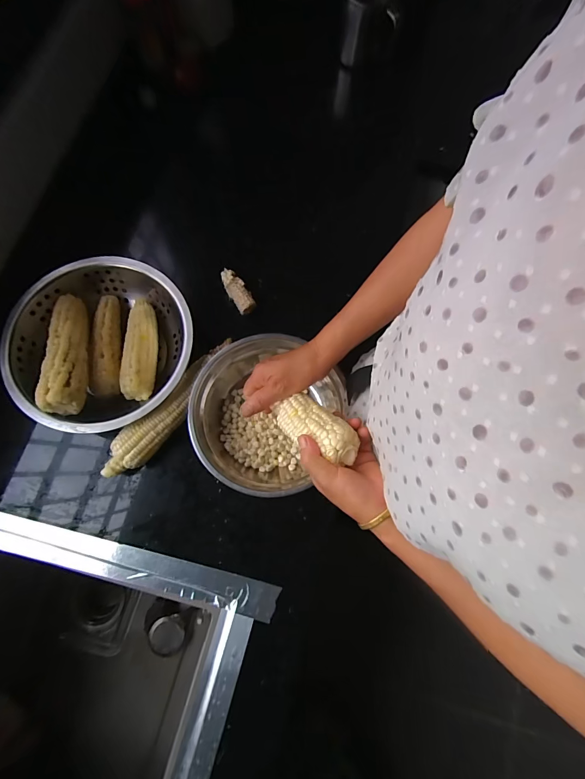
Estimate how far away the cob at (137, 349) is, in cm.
52.8
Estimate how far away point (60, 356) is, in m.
0.476
